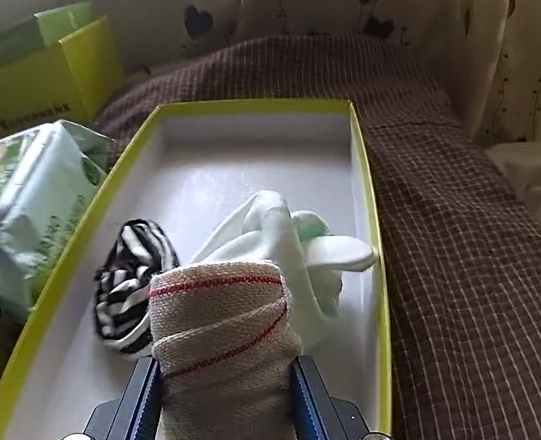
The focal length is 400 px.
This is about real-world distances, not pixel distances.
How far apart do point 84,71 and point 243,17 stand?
223 mm

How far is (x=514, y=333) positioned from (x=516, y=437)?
0.056 meters

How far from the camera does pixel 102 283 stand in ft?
0.597

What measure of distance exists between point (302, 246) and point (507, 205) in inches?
6.82

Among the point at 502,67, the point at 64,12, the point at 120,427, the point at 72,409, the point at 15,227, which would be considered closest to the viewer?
the point at 120,427

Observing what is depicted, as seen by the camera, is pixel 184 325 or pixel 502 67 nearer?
pixel 184 325

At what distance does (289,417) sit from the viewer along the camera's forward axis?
0.346 ft

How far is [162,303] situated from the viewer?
0.359ft

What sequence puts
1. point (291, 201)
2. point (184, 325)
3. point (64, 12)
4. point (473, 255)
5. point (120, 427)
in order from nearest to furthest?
point (120, 427) < point (184, 325) < point (473, 255) < point (291, 201) < point (64, 12)

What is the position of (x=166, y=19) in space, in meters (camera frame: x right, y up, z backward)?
(-0.139, 0.291, -0.510)

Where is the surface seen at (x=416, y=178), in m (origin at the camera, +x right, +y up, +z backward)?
(0.103, 0.031, -0.268)

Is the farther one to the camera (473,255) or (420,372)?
(473,255)

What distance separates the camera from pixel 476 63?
0.470 meters

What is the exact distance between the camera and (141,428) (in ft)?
0.265

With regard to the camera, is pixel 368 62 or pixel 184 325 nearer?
pixel 184 325

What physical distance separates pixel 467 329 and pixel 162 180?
0.220 m

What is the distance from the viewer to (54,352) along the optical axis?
164 mm

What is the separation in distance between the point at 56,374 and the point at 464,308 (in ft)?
0.682

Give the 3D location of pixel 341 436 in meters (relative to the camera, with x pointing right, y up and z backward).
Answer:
(0.017, -0.047, -0.078)

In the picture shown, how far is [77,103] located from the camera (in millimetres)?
364

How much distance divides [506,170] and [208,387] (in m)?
0.508

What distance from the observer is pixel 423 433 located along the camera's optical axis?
13.4 centimetres

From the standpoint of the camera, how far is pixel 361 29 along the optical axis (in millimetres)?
499
